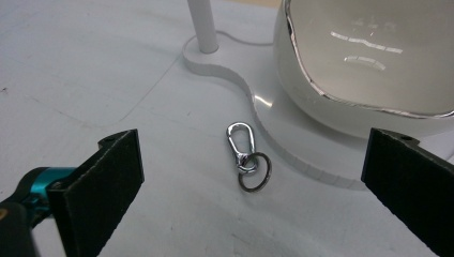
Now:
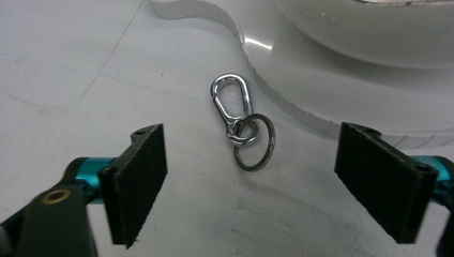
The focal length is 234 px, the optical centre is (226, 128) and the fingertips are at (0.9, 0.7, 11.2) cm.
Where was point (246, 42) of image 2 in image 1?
[256, 102]
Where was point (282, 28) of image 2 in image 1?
[282, 97]
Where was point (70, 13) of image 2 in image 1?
[117, 55]
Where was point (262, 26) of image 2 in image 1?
[268, 93]
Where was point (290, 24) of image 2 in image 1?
[288, 96]
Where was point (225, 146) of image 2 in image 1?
[233, 173]
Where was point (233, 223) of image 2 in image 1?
[234, 229]
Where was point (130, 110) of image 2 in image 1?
[160, 137]
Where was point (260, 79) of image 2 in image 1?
[263, 129]
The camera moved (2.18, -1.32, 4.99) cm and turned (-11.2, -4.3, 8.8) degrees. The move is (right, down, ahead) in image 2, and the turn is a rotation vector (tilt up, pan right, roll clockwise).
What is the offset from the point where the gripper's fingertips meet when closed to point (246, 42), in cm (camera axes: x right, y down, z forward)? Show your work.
Match in image 1: (256, 102)
Lens distortion: small
Corrected for the turn = (256, 102) rotated by (11.2, 4.3, -8.8) degrees = (268, 48)
Disparity in x = 268 − 246 = 22 px
Pixels from centre = 268 − 226 = 42 px
Depth = (focal length × move right − pixels from centre × move ahead) / disparity = (234 × 2.18 − 42 × 4.99) / 22 = (510.12 − 209.58) / 22 = 300.54 / 22 = 13.7 cm
Right of the camera = (x − centre x) × depth / focal length = (246 − 226) × 13.7 / 234 = 1.2 cm
Down from the camera = (y − centre y) × depth / focal length = (42 − 128) × 13.7 / 234 = -5.0 cm
Offset = (right, down, depth) − fingertips = (1.2, -5.0, 13.7) − (0.9, 0.7, 11.2) = (0.3, -5.7, 2.5) cm
Between the fingers? no
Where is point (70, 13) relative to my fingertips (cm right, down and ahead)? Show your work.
Match in image 1: (117, 55)
Lens distortion: small
Corrected for the turn = (117, 55) rotated by (11.2, 4.3, -8.8) degrees = (117, 22)
Disparity in x = 117 − 70 = 47 px
Pixels from centre = 117 − 226 = -109 px
Depth = (focal length × move right − pixels from centre × move ahead) / disparity = (234 × 2.18 − (-109) × 4.99) / 47 = (510.12 − (-543.91)) / 47 = 1054.03 / 47 = 22.4 cm
Right of the camera ≈ -15.2 cm
Down from the camera ≈ -11.1 cm
Offset = (right, down, depth) − fingertips = (-15.2, -11.1, 22.4) − (0.9, 0.7, 11.2) = (-16.1, -11.8, 11.2) cm
Between the fingers? no
